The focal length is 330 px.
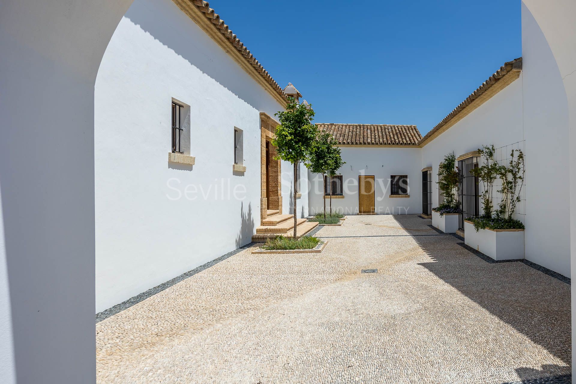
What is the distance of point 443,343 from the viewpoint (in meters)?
2.97

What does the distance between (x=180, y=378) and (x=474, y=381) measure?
2.19 meters

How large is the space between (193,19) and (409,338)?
5.94 metres

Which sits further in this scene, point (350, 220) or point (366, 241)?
point (350, 220)

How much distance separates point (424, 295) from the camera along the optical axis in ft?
14.3

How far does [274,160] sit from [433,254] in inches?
218

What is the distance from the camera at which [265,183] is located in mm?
10078

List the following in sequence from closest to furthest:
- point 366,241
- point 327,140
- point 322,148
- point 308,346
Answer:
point 308,346, point 366,241, point 322,148, point 327,140

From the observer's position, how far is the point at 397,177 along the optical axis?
17766mm

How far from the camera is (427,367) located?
8.45ft

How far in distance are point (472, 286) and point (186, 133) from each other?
5115 millimetres

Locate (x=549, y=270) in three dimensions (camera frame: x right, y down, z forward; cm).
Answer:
(439, 132, 548)

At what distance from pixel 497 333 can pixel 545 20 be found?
269cm

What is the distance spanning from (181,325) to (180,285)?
149cm

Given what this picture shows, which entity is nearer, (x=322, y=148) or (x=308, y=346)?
(x=308, y=346)

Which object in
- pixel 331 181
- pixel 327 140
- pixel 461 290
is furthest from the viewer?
pixel 331 181

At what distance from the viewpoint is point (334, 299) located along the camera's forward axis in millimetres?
4262

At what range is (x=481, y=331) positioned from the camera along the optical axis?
318 centimetres

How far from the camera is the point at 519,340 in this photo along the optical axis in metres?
2.97

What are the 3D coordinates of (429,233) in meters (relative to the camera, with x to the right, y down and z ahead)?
(4.50, 1.32, 10.35)

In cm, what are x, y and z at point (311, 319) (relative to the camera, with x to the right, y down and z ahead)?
(26, 141, 358)

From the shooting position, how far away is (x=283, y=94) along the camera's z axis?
37.6 feet

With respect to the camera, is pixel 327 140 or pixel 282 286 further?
pixel 327 140
